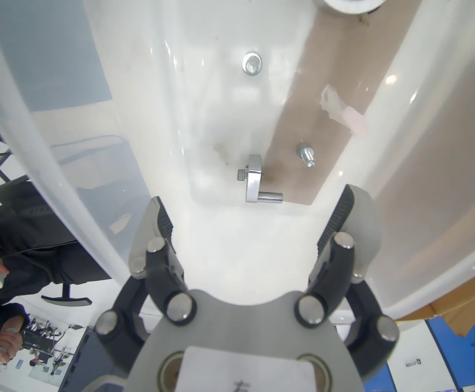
Prompt: On the screen, to get to the washer, which vertical direction does the bracket need to take?
Response: up

Prompt: Assuming the bracket stays put, should the brown card be carried down or up in the picture to reach it?
Response: down

Prompt: Is the washer too wide to fit between the fingers when they open to 1 inch?
Response: no

Prompt: To reach the bolt, which vertical direction in the picture must the brown card travel?
Response: down

